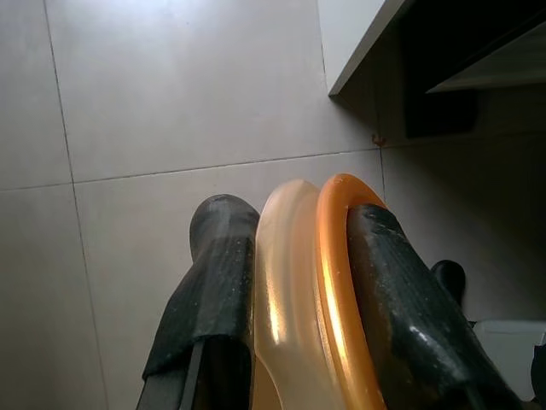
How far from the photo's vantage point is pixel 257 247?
3.34 inches

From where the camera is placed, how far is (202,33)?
2.059 ft

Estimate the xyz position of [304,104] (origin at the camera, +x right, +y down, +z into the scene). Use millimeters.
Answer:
(52, -185, 637)

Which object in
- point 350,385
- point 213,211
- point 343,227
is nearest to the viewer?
point 350,385

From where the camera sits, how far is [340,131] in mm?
641

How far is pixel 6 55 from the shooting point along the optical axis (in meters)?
0.636

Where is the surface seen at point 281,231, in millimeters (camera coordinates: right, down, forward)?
(1, 7, 85)

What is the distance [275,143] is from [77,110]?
0.378m

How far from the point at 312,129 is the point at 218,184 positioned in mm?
204

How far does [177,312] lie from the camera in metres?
0.063

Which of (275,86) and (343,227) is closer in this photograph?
(343,227)

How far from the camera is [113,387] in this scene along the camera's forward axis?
696 millimetres

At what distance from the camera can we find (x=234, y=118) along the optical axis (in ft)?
2.103

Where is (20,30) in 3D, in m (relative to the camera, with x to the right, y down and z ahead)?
(-0.470, -0.321, 0.632)

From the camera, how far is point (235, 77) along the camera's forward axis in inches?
24.95

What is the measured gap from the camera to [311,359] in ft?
0.224

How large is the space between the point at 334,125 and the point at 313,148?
58 millimetres

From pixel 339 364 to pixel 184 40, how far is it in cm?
67.9

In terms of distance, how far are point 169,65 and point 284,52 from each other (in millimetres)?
213

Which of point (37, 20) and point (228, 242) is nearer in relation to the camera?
point (228, 242)

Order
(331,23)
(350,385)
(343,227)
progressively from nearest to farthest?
(350,385) < (343,227) < (331,23)

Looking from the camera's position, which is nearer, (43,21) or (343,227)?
(343,227)

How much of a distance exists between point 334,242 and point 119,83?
2.233 feet
